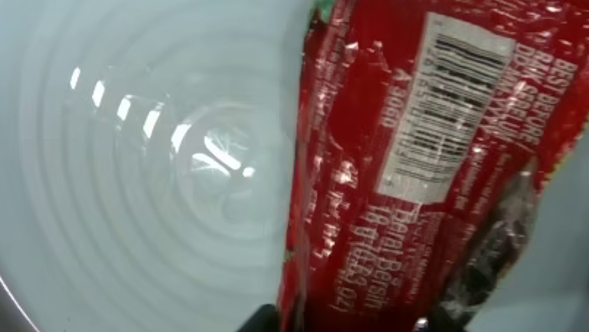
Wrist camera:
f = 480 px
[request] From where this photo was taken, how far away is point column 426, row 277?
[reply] 8.2 cm
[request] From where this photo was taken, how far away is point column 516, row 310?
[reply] 9.1 cm
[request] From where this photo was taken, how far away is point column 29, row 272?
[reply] 13.1 cm
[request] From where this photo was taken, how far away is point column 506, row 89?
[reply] 7.5 cm
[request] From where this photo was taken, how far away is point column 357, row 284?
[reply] 8.3 cm
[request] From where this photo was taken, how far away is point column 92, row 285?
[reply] 12.8 cm
